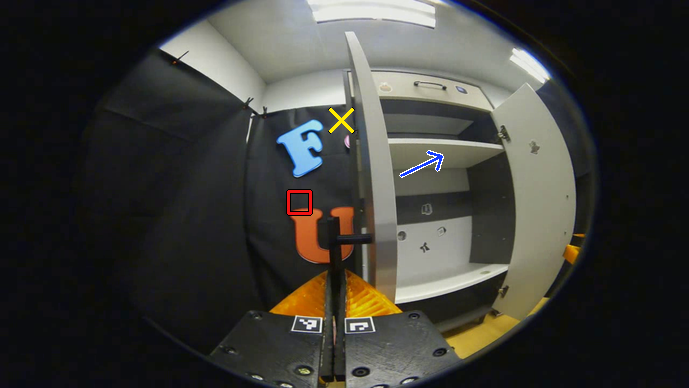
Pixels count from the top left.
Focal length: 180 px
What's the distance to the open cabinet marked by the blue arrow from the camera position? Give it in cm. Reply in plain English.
That's 42.3 centimeters.

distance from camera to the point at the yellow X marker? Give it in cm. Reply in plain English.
Roughly 80.6 centimeters.

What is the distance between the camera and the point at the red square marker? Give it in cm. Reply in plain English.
Looks like 72.4 centimeters.

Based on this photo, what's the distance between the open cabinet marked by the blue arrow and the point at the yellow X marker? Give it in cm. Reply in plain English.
It comes to 57.4 centimeters.

